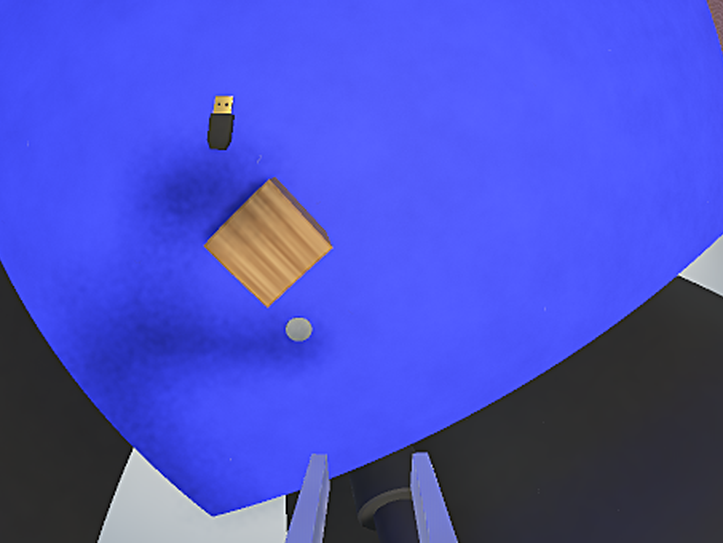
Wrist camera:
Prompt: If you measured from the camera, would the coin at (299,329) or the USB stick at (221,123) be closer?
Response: The closer one is the USB stick.

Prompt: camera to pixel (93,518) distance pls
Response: That's 334 millimeters.

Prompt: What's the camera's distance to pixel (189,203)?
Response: Maybe 216 millimeters.

